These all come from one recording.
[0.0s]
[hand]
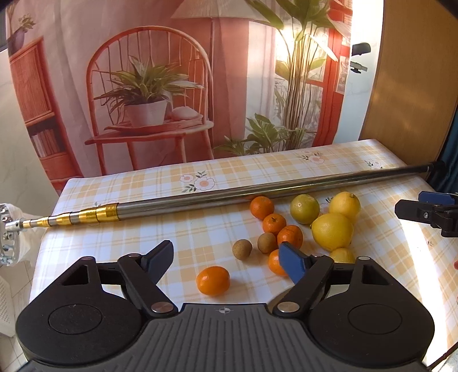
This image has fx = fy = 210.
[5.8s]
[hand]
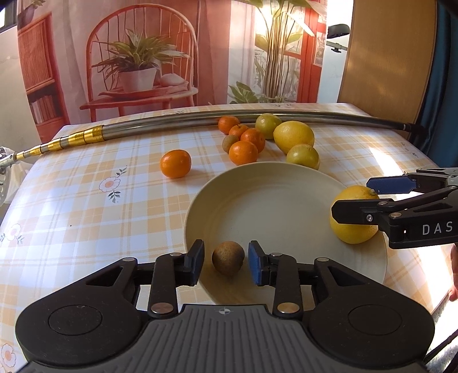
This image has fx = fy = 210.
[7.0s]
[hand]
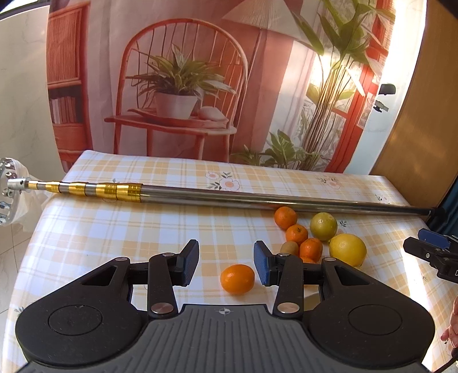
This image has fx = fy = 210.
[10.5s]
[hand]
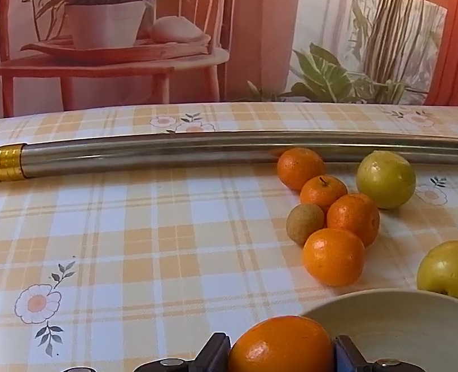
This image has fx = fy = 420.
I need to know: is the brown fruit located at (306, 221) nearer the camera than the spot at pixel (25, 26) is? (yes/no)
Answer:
yes
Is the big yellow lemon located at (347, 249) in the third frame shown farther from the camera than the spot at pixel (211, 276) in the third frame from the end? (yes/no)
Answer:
yes
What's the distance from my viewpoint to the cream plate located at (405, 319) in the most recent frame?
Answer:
0.210 metres
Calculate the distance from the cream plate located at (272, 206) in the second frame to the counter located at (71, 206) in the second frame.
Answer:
0.247 metres
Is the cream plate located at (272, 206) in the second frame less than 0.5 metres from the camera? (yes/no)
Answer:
yes
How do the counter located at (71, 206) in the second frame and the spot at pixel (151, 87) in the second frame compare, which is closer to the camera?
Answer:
the counter located at (71, 206) in the second frame
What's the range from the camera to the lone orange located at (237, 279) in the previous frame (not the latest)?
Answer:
0.222 metres
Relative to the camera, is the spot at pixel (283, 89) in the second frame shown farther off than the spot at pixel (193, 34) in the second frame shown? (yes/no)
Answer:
yes
